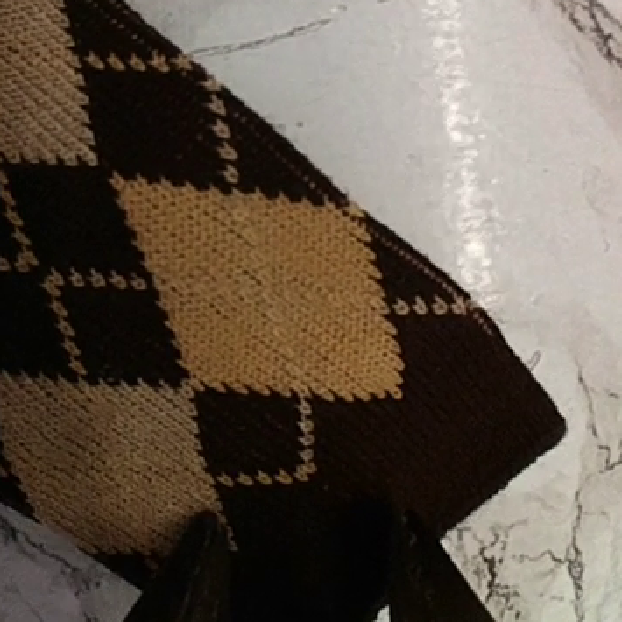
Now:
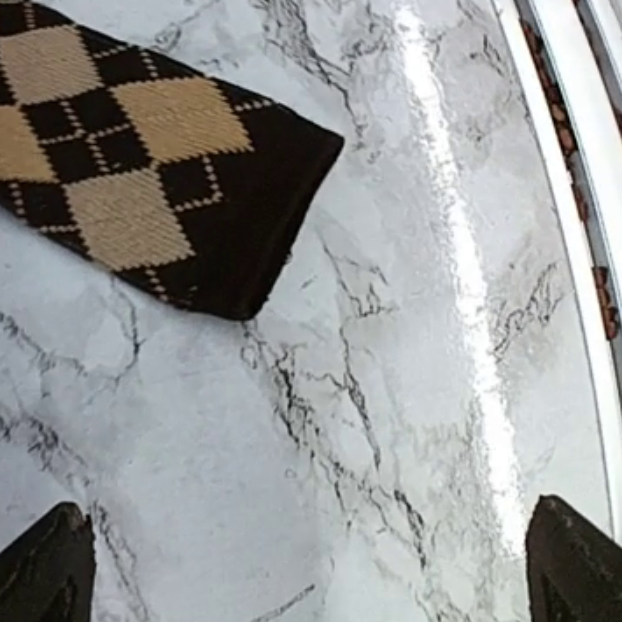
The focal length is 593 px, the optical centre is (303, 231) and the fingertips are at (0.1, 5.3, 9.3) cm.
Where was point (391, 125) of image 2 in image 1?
out of view
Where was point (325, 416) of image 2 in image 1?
[531, 597]
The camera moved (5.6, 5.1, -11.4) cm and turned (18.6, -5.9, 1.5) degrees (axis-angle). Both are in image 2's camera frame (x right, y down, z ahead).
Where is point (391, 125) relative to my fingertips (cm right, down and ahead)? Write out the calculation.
Match in image 1: out of view, so can't triangulate
Depth ~ 20.6 cm
Right of the camera = (x - centre x) * depth / focal length = (391 - 303) * 20.6 / 593 = 3.1 cm
Down from the camera = (y - centre y) * depth / focal length = (125 - 231) * 20.6 / 593 = -3.7 cm
Offset = (right, down, depth) - fingertips = (3.1, -3.7, 20.6) - (0.1, 5.3, 9.3) = (3.0, -9.0, 11.3) cm
Between the fingers? no
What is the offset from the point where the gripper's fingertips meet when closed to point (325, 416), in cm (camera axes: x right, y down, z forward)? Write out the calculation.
Match in image 1: (531, 597)
Lens distortion: too large to triangulate
Depth ~ 18.5 cm
Right of the camera ~ 0.7 cm
Down from the camera ~ 6.0 cm
Offset = (right, down, depth) - fingertips = (0.7, 6.0, 18.5) - (0.1, 5.3, 9.3) = (0.6, 0.7, 9.2) cm
Between the fingers? no
